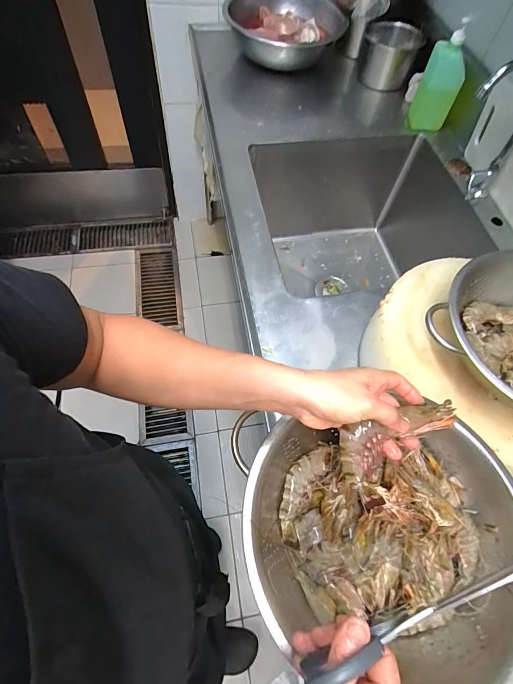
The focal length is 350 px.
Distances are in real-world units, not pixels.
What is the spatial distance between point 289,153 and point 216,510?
1200mm

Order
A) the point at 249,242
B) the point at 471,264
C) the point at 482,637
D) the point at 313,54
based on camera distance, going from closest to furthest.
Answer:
the point at 482,637 < the point at 471,264 < the point at 249,242 < the point at 313,54

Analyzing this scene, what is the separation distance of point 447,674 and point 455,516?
156 millimetres

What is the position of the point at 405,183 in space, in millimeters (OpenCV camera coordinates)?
(469, -497, 1105)

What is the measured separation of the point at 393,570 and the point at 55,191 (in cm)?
192.5

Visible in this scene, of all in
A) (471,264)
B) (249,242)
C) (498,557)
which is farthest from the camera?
(249,242)

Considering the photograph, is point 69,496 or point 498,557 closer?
point 69,496

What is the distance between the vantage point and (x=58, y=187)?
5.374 feet

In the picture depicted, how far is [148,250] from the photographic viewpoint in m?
1.775

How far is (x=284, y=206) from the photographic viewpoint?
1160 mm

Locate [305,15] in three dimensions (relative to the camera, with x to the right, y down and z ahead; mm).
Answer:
(153, -1017, 1100)

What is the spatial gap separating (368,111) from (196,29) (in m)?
0.619

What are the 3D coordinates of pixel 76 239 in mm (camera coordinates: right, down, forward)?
(-919, -521, 1792)

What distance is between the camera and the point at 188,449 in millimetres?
1362

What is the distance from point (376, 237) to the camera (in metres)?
1.262

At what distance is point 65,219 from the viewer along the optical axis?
1.769 metres

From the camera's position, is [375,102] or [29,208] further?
[29,208]

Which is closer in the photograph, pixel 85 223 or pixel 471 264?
pixel 471 264

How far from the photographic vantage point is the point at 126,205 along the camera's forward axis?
1.794 metres

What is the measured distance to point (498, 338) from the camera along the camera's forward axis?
1.692 feet

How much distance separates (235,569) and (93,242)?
1.646 metres

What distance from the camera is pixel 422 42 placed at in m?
1.031

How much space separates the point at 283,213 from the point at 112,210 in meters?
1.063
